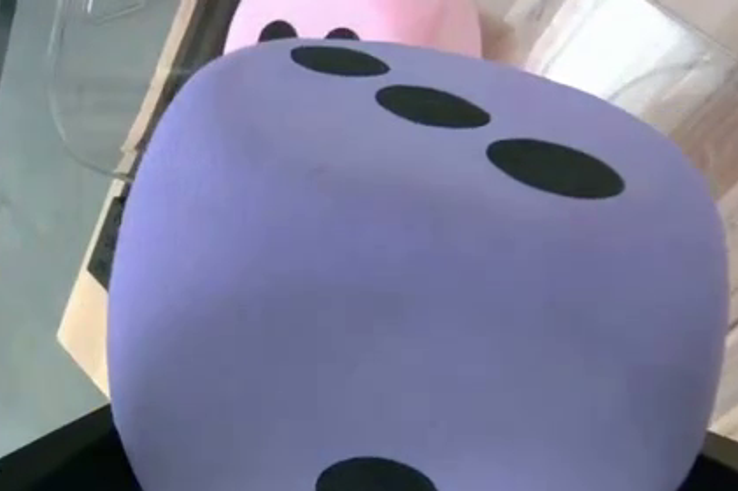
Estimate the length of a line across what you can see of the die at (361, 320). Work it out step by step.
Real span ≈ 7.9 cm
Opposite edges: (114, 271), (714, 391)
Apparent span = √((714 − 114)² + (391 − 271)²) = 612 px
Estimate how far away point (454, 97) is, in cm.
8.7
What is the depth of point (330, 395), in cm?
6.8
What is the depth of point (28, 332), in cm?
210.6
